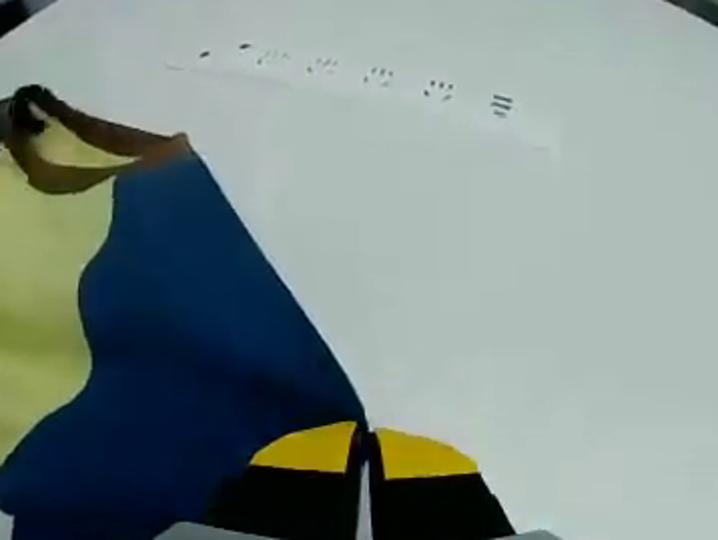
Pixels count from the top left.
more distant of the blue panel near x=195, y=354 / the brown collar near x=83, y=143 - the brown collar
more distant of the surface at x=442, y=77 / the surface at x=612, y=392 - the surface at x=442, y=77
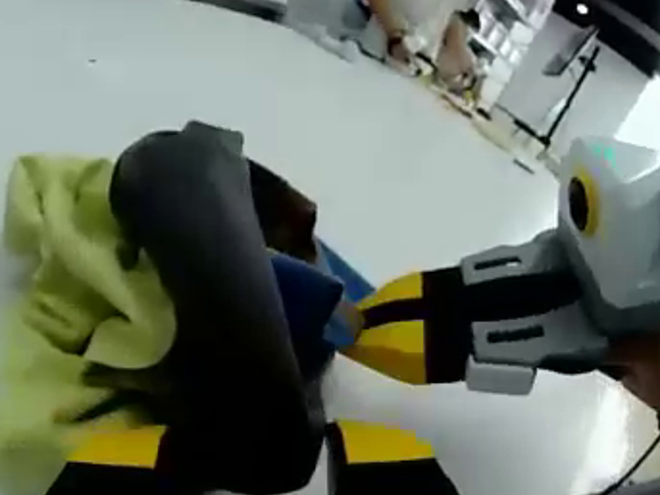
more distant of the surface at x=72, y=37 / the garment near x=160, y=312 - the surface at x=72, y=37
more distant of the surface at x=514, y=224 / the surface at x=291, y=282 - the surface at x=514, y=224
